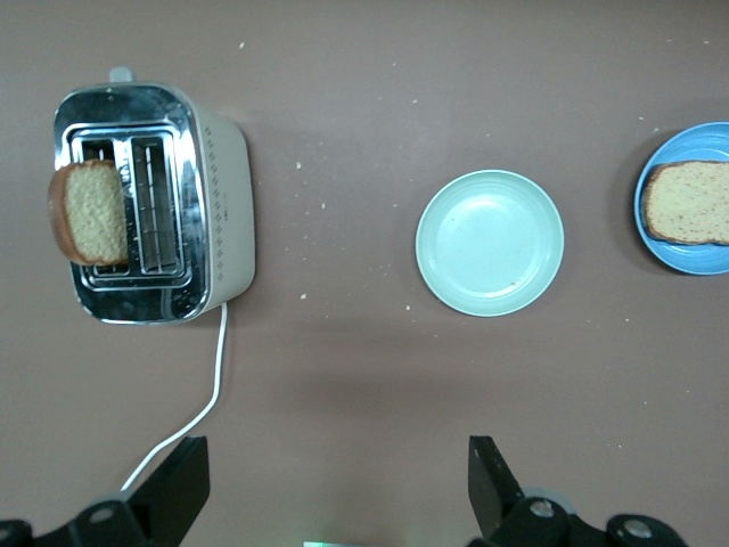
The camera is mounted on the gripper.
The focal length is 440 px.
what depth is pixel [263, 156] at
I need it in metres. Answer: 0.617 m.
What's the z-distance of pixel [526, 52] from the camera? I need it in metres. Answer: 0.584 m.
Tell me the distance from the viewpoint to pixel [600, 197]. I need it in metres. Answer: 0.605 m.
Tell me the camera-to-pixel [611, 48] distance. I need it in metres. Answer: 0.578 m.
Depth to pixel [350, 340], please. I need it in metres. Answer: 0.649 m.
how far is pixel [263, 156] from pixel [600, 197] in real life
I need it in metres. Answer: 0.471 m.
